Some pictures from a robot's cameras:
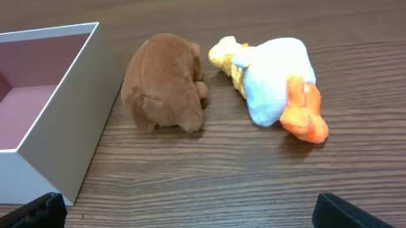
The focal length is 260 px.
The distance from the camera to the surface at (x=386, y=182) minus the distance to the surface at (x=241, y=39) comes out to -7 in.
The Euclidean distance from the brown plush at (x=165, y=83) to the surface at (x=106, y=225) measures 6 in.
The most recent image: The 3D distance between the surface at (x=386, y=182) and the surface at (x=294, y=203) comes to 3 in.
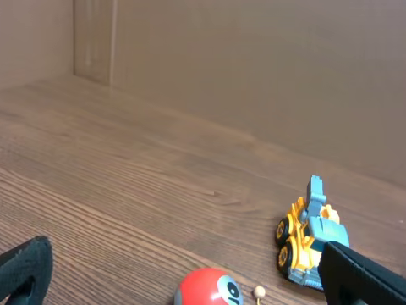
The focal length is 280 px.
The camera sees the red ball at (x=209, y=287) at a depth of 8 in.
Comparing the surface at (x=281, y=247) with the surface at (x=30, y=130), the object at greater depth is the surface at (x=30, y=130).
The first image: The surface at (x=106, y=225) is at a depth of 9 in.
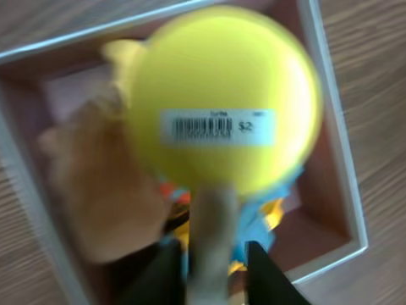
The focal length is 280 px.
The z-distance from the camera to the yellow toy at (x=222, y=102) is 3 in.
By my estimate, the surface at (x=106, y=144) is 7 in from the camera.
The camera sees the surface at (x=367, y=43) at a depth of 10 in.
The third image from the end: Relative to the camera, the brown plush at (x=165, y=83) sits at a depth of 10 in.
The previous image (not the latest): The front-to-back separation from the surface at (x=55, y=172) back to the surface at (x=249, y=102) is 9 in.
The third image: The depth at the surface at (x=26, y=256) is 10 in.
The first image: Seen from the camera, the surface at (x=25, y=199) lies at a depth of 10 in.
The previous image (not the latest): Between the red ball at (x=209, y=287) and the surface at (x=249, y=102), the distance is 17 in.
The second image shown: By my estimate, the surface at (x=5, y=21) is 19 in from the camera.
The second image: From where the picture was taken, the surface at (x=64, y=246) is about 11 in away.
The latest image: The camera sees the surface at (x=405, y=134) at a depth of 11 in.
